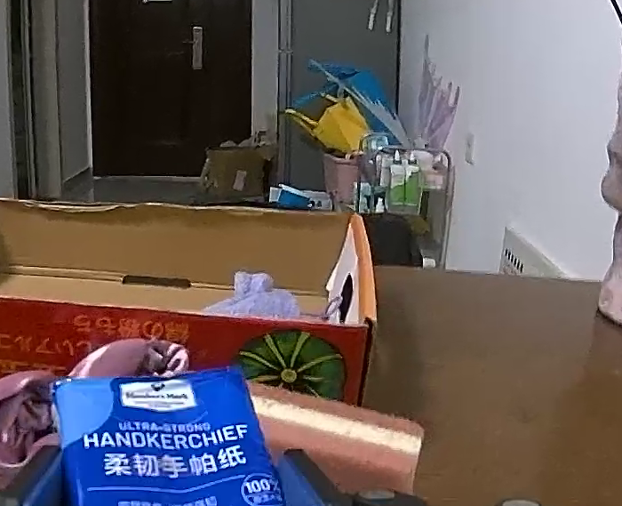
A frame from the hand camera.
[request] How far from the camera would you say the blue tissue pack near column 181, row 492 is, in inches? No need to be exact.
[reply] Approximately 5 inches.
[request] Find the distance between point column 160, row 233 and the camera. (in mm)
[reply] 538 millimetres, roughly.
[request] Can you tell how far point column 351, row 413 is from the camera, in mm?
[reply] 234 millimetres, roughly.
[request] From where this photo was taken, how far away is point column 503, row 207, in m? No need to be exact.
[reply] 1.60 metres or so.
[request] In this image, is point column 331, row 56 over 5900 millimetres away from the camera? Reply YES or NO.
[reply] NO.
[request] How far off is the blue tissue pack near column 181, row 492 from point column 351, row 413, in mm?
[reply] 114 millimetres
